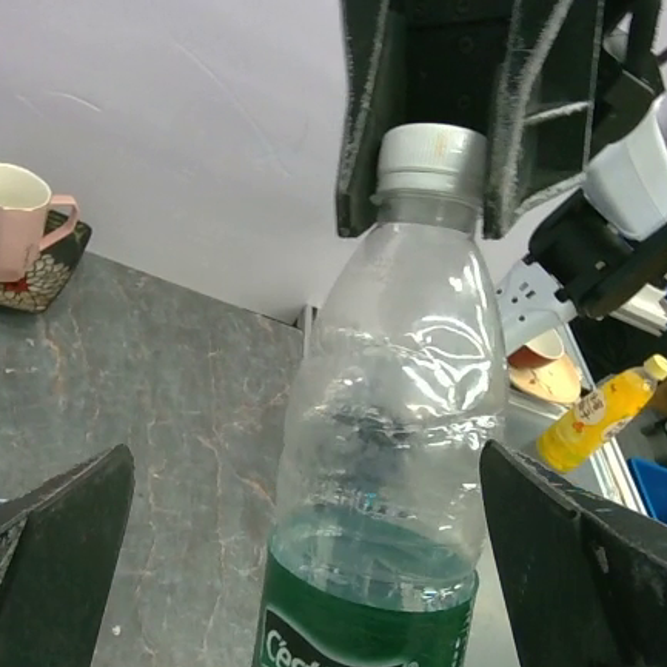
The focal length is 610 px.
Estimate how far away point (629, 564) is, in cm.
8.1
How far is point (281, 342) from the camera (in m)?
0.835
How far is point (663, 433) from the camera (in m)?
2.794
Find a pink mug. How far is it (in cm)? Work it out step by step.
Pixel: (6, 216)
Edge pixels: (19, 167), (19, 281)
Size in pixels = 281 − 167 = 114 px
Real size ≈ 12.3 cm
Depth = focal length × real size / size in pixels = 610 × 12.3 / 114 = 65.8 cm
